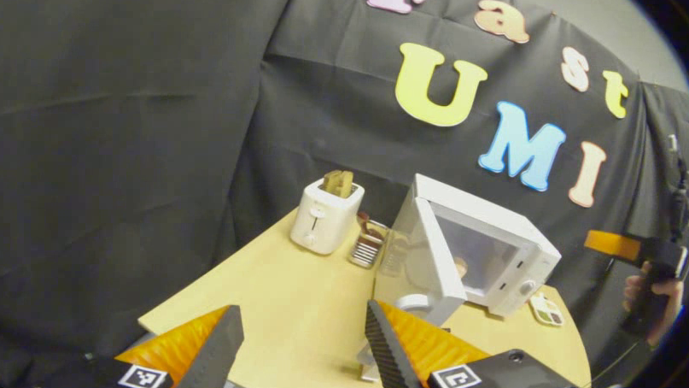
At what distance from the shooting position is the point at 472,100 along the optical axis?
3.040 feet

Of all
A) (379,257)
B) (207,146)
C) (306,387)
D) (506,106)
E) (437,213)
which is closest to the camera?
(306,387)

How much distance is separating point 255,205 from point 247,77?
632 millimetres

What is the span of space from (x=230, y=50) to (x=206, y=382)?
940 millimetres

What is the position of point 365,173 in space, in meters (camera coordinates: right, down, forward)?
(0.086, -0.093, 1.075)

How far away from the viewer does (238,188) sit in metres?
1.13

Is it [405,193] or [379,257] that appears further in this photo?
[405,193]

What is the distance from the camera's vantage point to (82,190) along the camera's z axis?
1.326 ft

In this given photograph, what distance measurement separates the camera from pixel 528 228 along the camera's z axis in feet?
2.21

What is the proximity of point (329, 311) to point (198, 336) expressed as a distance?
1.525ft

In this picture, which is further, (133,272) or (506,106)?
(506,106)

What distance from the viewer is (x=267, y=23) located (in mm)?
813

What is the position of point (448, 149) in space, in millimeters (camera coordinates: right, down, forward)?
(416, -197, 1010)

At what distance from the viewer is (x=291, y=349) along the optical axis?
1.285ft

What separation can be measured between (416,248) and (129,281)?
33.19 inches

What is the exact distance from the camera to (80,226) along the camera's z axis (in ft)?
1.37

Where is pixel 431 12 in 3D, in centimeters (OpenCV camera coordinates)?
(39.7, -83.5, 84.2)

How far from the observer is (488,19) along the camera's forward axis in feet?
2.66

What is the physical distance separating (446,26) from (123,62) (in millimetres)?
1114

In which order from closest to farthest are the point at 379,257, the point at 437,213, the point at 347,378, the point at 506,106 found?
1. the point at 347,378
2. the point at 437,213
3. the point at 379,257
4. the point at 506,106

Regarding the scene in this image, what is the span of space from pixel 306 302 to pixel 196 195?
1.978 feet

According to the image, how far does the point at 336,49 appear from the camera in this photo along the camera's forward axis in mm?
920

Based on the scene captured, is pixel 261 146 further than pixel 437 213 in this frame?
Yes
